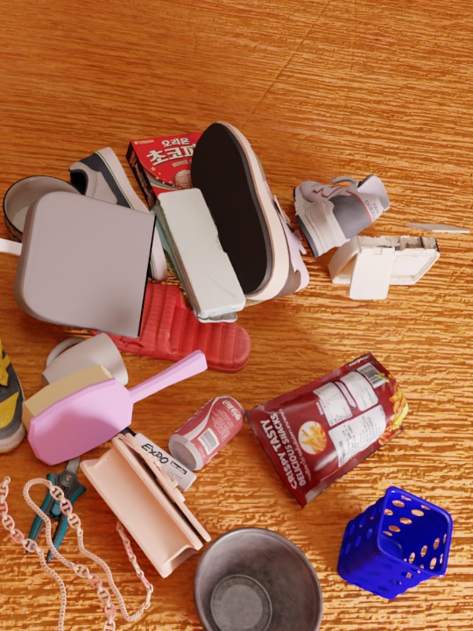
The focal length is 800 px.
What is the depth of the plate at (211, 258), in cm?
115.7
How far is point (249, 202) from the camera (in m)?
1.09
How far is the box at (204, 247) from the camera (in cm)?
108.5
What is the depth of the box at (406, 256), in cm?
114.6
